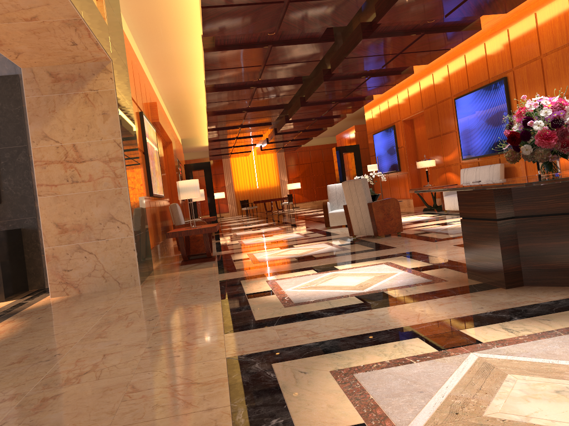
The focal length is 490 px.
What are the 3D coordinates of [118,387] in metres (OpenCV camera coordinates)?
(-0.84, 0.98, 2.48)

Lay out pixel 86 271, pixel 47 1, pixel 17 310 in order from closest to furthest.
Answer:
pixel 47 1
pixel 17 310
pixel 86 271

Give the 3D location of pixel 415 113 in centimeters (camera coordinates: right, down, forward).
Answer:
(367, -222, 1376)

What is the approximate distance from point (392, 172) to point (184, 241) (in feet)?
30.1

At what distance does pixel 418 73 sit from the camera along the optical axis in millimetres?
13314

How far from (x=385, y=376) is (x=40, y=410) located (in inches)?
63.4

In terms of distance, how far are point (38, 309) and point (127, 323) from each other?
1755mm

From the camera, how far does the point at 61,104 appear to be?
231 inches

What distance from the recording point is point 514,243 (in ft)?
11.4

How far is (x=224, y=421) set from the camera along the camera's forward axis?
1939 millimetres

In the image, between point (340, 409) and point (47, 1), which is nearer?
point (340, 409)

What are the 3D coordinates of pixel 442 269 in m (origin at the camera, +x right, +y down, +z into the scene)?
(1.44, 0.69, 4.49)

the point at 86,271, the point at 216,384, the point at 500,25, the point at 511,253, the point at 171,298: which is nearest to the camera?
the point at 216,384

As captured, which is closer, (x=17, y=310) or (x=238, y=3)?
(x=17, y=310)

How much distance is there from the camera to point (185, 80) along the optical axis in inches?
509

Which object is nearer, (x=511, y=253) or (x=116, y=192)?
(x=511, y=253)

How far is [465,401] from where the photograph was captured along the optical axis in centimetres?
184

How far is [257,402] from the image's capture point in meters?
2.07

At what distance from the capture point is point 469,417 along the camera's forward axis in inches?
67.6

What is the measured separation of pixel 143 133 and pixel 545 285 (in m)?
6.72

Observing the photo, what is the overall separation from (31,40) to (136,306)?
289 centimetres

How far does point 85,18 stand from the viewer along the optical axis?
472 cm

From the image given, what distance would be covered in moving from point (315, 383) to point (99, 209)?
4429 millimetres
